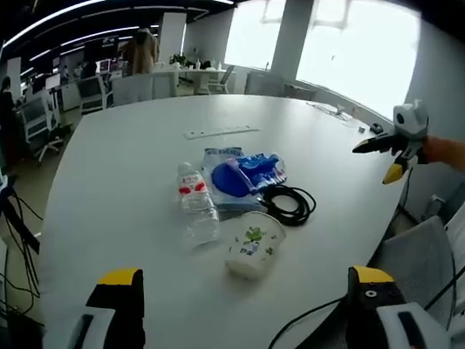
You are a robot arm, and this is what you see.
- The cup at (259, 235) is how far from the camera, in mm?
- about 242 millimetres
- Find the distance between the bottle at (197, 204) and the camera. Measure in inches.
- about 10.9 inches
